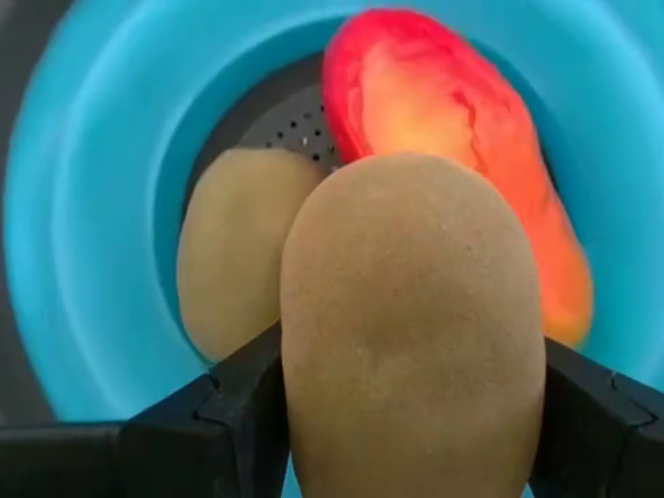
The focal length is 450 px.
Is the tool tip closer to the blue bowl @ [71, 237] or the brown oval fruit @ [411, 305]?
The brown oval fruit is the nearer one.
